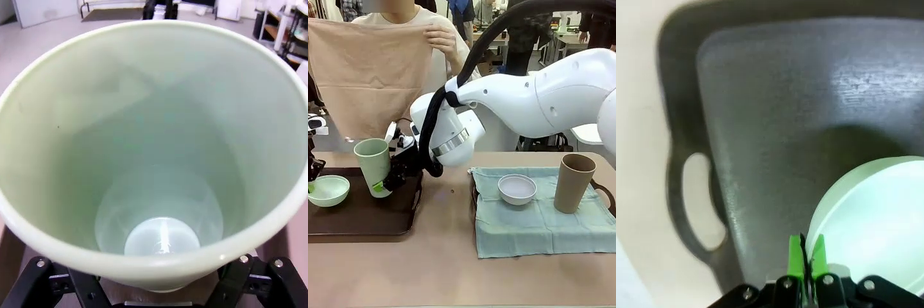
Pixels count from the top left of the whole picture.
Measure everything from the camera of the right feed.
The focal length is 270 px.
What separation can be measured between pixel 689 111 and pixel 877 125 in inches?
5.16

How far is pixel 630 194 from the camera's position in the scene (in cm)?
22.1

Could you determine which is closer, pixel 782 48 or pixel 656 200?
pixel 782 48

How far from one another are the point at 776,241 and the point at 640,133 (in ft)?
0.477

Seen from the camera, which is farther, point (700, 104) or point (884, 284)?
point (700, 104)

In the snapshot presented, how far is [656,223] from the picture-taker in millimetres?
231

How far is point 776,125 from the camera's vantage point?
0.184m

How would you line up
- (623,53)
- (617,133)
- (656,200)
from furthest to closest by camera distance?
1. (656,200)
2. (617,133)
3. (623,53)

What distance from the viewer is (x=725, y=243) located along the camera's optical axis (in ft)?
0.727

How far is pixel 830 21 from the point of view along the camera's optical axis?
0.506ft

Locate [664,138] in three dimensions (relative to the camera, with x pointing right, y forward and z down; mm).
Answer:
(-82, 197, -12)

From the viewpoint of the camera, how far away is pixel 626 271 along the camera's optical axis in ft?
0.878

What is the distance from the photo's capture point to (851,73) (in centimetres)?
16.6

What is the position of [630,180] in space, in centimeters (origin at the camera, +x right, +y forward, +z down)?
(-12.4, 21.5, 2.3)

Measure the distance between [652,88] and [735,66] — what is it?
6.6 centimetres

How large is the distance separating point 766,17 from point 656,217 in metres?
0.193

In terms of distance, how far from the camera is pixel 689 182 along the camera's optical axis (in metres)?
0.200
